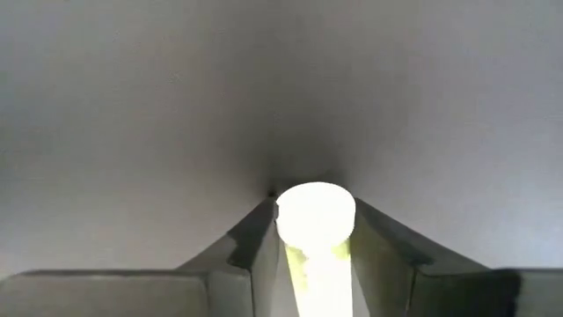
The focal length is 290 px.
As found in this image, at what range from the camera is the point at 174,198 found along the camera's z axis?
0.106 m

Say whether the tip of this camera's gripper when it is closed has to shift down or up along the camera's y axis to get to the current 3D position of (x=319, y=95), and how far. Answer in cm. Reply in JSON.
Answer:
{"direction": "up", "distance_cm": 4.1}

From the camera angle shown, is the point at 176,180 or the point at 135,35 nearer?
the point at 135,35

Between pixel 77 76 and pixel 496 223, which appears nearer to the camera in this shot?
pixel 77 76

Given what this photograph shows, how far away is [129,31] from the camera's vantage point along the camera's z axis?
0.080m

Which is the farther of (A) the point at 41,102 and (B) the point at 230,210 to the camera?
(B) the point at 230,210

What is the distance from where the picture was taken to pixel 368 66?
9.3 cm

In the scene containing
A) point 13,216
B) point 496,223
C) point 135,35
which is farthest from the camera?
point 496,223

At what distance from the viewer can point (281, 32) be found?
85 mm

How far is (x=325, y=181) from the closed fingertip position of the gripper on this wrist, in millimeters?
13

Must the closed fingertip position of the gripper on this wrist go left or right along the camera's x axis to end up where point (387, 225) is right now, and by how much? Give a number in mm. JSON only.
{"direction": "right", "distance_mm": 18}

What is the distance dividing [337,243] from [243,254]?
3.6cm

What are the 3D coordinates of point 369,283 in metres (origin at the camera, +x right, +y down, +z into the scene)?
(0.024, 0.034, 0.080)

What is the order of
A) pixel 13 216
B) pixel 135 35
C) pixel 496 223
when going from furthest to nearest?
pixel 496 223, pixel 13 216, pixel 135 35

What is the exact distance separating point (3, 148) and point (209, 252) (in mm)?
82

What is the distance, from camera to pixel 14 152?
92 millimetres

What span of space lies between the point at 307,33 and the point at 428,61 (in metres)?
0.043

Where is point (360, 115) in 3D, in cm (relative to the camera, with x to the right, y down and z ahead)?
(2.7, -1.6, 10.0)

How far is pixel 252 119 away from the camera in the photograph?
96mm

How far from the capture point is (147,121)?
0.092m

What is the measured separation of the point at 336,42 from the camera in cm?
8.9

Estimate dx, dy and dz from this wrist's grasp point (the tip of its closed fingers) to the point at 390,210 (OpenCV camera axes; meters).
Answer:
(0.035, 0.002, 0.012)

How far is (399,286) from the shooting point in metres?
0.062

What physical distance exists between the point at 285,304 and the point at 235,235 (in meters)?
0.084

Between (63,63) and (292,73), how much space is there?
0.221 ft

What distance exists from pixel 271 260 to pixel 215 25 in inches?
2.80

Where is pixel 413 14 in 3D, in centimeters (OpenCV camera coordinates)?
(4.0, -4.6, 8.8)
